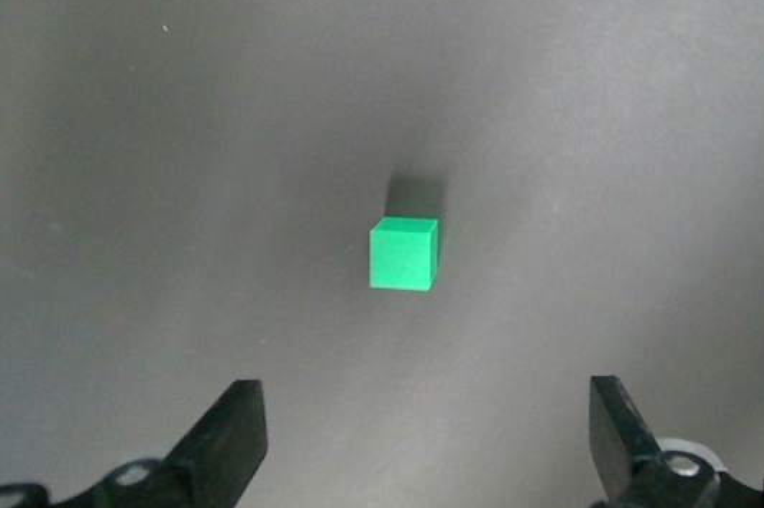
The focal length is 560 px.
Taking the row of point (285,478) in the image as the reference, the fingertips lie above it.
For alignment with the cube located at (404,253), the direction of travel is left.
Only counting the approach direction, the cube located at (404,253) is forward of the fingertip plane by 0.166 m.
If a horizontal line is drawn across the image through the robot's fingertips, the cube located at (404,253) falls above it.
